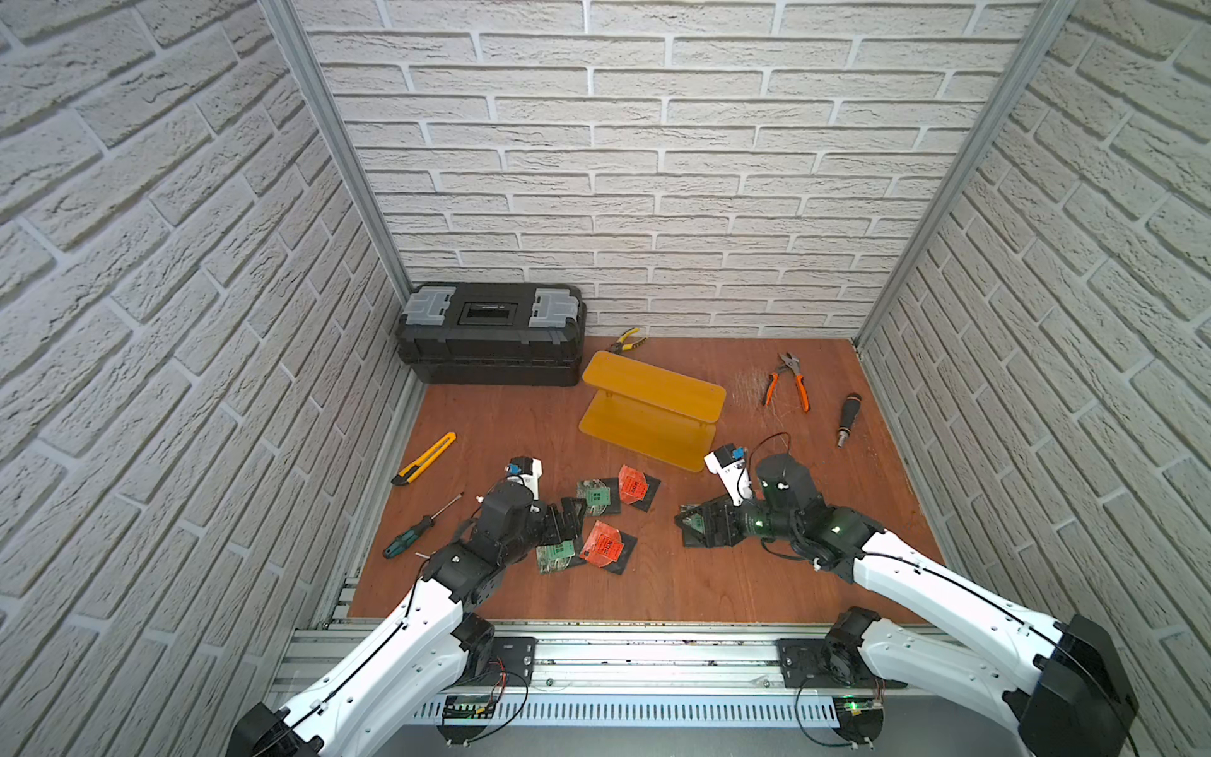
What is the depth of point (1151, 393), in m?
0.578
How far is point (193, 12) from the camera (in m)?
0.574
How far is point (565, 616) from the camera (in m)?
0.820
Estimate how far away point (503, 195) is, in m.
0.966
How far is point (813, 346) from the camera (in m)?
1.232
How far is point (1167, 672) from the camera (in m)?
0.567
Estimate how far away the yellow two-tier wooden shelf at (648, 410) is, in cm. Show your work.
Endpoints: (636, 450), (660, 369)
Real size ≈ 19.3 cm
Size in pixels = sqrt((660 - 636)^2 + (450 - 369)^2) = 84 px
Focal length ≈ 460 px
Depth = focal length * real size / size in pixels = 460 * 19.3 / 84 = 105.7 cm
